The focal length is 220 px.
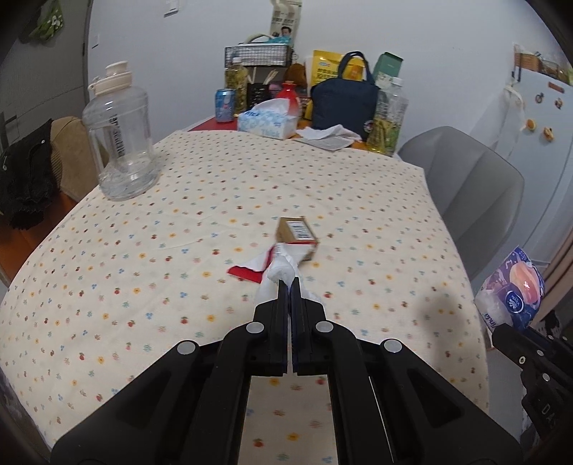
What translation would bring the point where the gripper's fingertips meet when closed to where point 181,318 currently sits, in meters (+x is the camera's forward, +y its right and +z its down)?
(0.043, -0.096, 0.047)

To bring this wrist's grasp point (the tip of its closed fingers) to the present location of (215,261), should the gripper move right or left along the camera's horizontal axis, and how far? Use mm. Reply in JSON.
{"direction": "left", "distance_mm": 77}

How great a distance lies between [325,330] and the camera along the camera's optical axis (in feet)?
0.251

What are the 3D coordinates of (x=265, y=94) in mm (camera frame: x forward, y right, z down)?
(731, -78, -518)

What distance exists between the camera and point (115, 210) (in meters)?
0.274

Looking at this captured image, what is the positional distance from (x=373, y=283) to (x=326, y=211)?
0.429 feet

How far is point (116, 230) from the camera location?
9.55 inches

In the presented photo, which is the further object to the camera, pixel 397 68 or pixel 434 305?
pixel 397 68

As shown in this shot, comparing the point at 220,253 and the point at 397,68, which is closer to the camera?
the point at 220,253

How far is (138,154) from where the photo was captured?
28.5 cm

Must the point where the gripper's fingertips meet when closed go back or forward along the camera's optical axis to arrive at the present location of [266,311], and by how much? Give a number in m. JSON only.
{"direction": "back", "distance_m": 0.037}

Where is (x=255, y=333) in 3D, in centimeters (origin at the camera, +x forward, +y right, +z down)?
(7.4, -1.1, 3.8)

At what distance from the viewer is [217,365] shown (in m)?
0.057

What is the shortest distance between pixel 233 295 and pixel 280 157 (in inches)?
12.95

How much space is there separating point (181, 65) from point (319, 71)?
0.687 meters

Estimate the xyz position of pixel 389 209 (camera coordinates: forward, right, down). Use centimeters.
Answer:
(34.2, 17.3, -3.3)

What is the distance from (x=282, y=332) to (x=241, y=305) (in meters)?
0.125

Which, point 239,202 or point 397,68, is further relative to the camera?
point 397,68

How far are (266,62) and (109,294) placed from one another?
2.865 ft

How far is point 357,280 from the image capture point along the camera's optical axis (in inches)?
8.95

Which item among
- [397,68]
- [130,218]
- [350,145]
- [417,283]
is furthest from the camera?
[397,68]

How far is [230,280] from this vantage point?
0.213 metres

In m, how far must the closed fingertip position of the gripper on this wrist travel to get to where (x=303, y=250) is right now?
0.089

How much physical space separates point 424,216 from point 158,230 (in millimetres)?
428

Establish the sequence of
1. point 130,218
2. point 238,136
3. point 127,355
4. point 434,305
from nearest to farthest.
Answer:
1. point 127,355
2. point 434,305
3. point 130,218
4. point 238,136

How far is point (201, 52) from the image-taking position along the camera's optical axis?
0.724 meters

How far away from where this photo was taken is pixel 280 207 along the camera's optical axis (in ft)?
1.029
